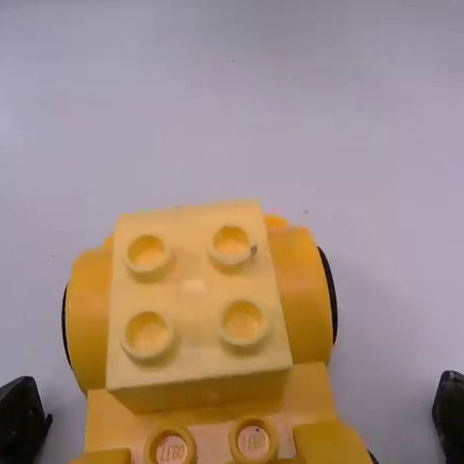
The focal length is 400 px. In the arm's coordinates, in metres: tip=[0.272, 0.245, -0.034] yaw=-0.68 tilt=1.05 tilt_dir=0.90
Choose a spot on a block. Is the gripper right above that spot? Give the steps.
Block: at (197, 337)
Spot straight below the gripper: (238, 397)
Error right in the picture ≈ -0.007 m
Error up in the picture ≈ 0.002 m
Picture right, in the arm's axes = (cos(yaw), sin(yaw)) = (cos(-0.68), sin(-0.68)) = (0.778, -0.629)
Picture up, in the arm's axes = (-sin(yaw), cos(yaw)) = (0.629, 0.778)
Move = error right × picture right + error up × picture up = -0.007 × (0.778, -0.629) + 0.002 × (0.629, 0.778) = (-0.004, 0.006) m
New position = tip + move = (0.272, 0.245) + (-0.004, 0.006) = (0.268, 0.251) m
Length of the move = √((-0.004)² + 0.006²) = 0.007 m
Lined up (within 0.02 m)? 0.007 < 0.02, so yes
